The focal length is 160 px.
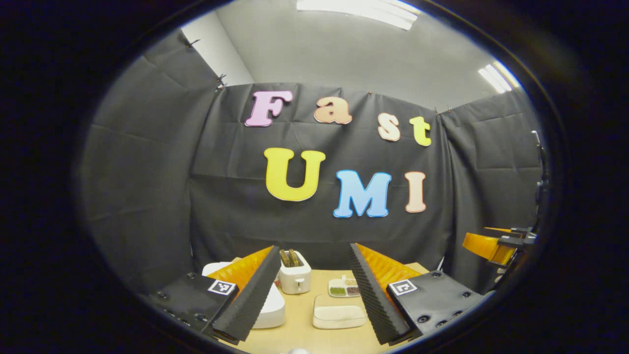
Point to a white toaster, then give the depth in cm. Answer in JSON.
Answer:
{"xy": [295, 278], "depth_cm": 52.5}

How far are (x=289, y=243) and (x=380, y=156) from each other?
0.825m

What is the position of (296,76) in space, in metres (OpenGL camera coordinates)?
(-0.332, 2.030, -2.177)

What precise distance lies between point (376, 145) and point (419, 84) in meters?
2.084

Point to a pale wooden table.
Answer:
[300, 329]

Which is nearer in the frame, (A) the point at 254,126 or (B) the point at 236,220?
(B) the point at 236,220

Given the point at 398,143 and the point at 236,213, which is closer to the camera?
the point at 236,213

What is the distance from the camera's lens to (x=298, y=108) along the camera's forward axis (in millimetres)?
979

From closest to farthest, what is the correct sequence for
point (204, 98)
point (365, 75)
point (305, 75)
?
1. point (204, 98)
2. point (365, 75)
3. point (305, 75)

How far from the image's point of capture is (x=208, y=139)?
2.845 ft

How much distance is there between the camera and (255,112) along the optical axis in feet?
3.107

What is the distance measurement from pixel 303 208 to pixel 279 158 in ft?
1.190

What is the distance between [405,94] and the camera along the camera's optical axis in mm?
1983

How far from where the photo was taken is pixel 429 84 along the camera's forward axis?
153.4 cm

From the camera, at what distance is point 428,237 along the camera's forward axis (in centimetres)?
74.1

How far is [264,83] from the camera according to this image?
1014 millimetres

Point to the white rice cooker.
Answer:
[268,307]

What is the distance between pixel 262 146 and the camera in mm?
909

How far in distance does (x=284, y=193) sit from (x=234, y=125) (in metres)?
0.642

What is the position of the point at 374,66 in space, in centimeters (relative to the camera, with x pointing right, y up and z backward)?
(90.0, 194.4, -164.3)
